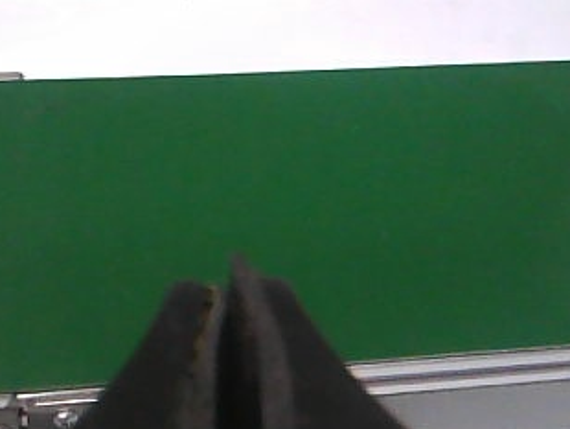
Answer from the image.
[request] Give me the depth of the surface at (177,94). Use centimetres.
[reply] Its depth is about 39 centimetres.
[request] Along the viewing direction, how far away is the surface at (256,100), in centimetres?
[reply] About 39 centimetres from the camera.
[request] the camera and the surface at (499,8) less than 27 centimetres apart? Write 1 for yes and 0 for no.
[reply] 0
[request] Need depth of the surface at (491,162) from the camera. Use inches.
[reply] 15 inches from the camera.
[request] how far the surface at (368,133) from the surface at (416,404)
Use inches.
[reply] approx 4 inches
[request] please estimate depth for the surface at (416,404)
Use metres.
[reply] 0.34 metres.
